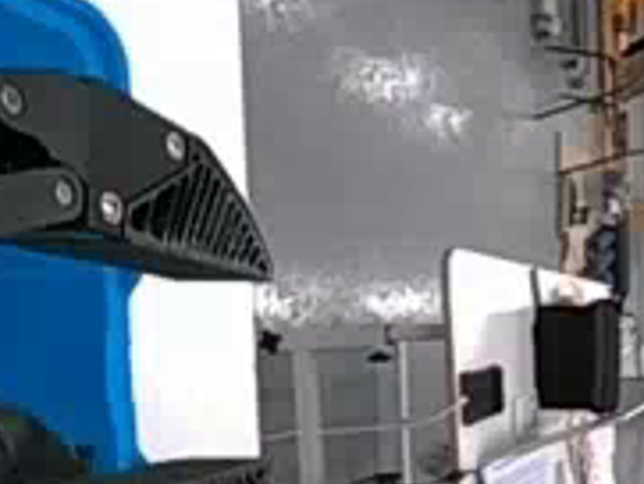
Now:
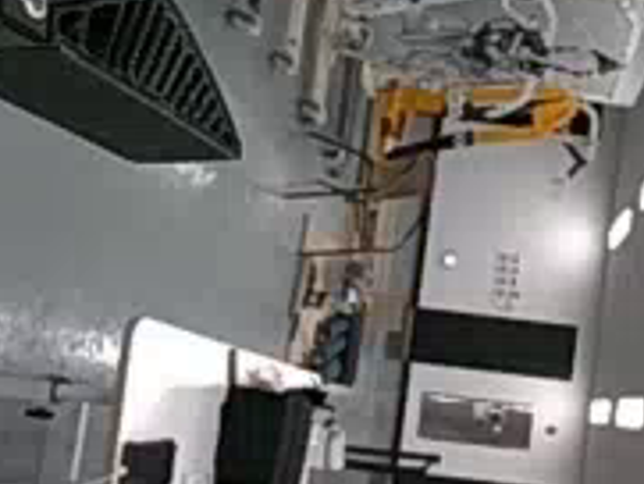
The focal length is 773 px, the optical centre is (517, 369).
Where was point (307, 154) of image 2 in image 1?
[549, 70]
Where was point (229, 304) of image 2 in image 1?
[505, 233]
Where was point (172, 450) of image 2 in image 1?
[499, 375]
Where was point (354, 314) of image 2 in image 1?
[618, 225]
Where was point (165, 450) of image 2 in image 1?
[492, 376]
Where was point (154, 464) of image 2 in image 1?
[486, 391]
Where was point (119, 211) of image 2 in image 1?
[396, 164]
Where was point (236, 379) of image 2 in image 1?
[540, 298]
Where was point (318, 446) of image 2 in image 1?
[629, 355]
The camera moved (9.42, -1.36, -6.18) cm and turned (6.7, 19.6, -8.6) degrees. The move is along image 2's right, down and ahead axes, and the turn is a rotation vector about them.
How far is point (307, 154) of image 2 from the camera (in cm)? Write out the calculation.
Match in image 1: (549, 70)
Lens distortion: small
Without the rotation = (549, 70) rotated by (-6.7, -19.6, 8.6) degrees = (321, 150)
Parallax in x = 321 − 307 = 14 px
Pixels from centre = 321 − 517 = -196 px
Depth = (focal length × move right − pixels from centre × move ahead) / parallax = (773 × 9.42 − (-196) × (-6.18)) / 14 = (7281.66 − 1211.28) / 14 = 6070.38 / 14 = 433.6 cm
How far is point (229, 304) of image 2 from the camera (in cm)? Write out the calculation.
Match in image 1: (505, 233)
Lens distortion: small
Without the rotation = (505, 233) rotated by (-6.7, -19.6, 8.6) degrees = (246, 299)
Parallax in x = 246 − 229 = 17 px
Pixels from centre = 246 − 517 = -271 px
Depth = (focal length × move right − pixels from centre × move ahead) / parallax = (773 × 9.42 − (-271) × (-6.18)) / 17 = (7281.66 − 1674.78) / 17 = 5606.88 / 17 = 329.8 cm
